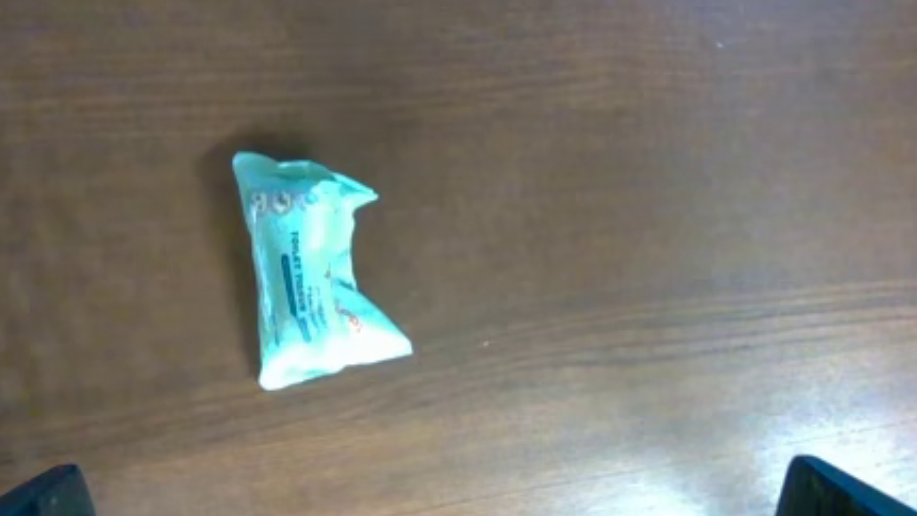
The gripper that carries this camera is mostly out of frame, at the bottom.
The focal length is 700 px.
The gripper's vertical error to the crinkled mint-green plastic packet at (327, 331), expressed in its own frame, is 119 millimetres down.
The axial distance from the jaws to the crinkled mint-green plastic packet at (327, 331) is 231 millimetres.
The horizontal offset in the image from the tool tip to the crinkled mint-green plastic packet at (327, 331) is 58 millimetres left.
